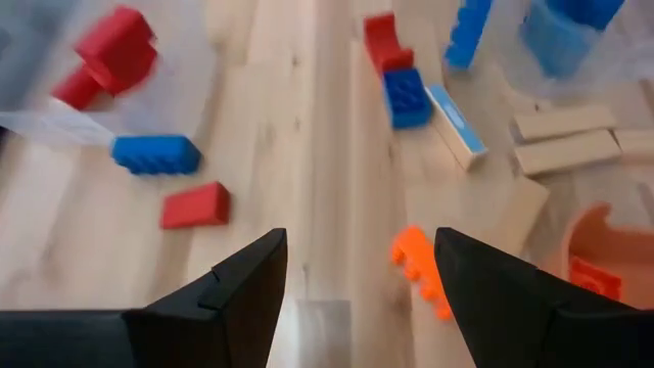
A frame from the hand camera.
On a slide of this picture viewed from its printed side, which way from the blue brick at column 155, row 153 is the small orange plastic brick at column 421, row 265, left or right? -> Right.
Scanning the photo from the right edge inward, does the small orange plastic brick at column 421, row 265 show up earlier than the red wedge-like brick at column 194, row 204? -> Yes.
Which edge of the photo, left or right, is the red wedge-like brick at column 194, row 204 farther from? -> Right.
